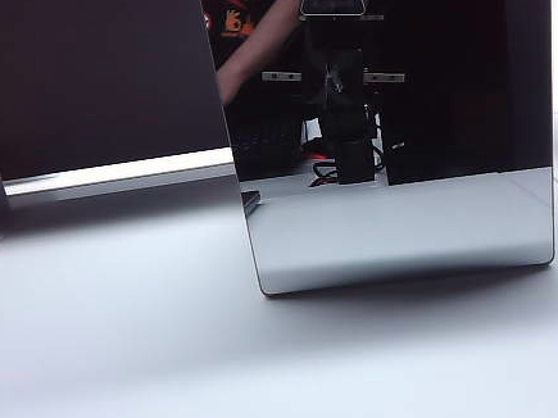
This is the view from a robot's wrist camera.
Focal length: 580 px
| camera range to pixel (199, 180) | 62.9 centimeters. |
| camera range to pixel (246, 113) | 36.1 centimeters. |
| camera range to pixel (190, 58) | 58.7 centimeters. |
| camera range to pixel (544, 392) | 28.5 centimeters. |
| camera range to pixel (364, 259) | 38.8 centimeters. |
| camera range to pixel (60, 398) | 35.4 centimeters. |
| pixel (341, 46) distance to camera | 34.1 centimeters. |
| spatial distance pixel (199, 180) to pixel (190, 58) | 12.5 centimeters. |
